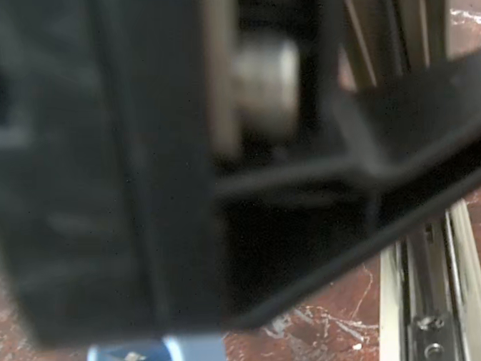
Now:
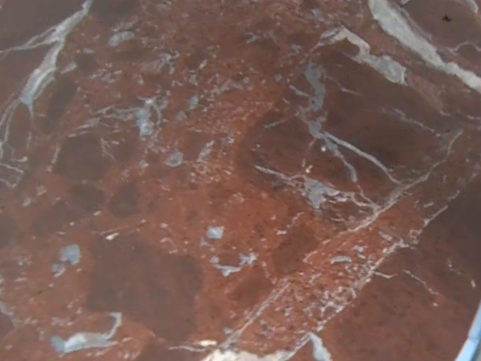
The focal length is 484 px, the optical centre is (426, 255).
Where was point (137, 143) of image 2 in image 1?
out of view
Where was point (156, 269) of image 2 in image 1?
out of view
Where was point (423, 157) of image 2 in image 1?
out of view
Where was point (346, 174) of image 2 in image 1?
out of view
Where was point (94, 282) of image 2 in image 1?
out of view
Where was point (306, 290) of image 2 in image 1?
out of view
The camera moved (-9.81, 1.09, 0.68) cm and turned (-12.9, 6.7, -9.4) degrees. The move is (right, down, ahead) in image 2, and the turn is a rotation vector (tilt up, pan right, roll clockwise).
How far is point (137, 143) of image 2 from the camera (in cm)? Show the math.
In image 1: out of view, so can't triangulate
Depth by eye: about 14.9 cm
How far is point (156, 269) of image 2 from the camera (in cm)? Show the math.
In image 1: out of view, so can't triangulate
Depth by eye: about 12.8 cm
